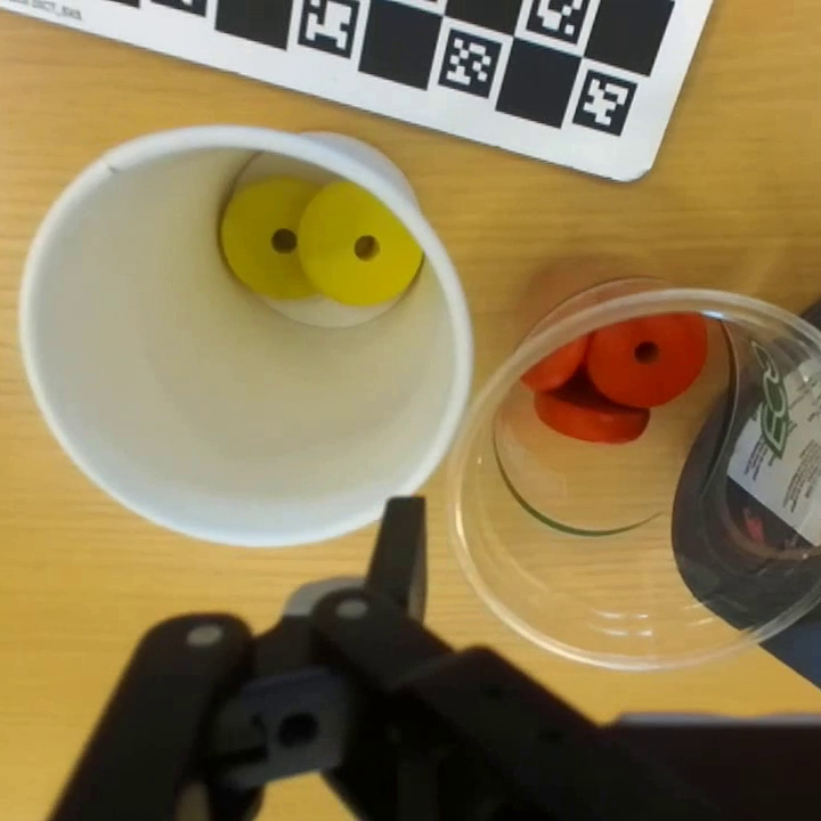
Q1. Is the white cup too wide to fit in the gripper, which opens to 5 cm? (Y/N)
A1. Y

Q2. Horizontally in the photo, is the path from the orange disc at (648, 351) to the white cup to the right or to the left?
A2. left

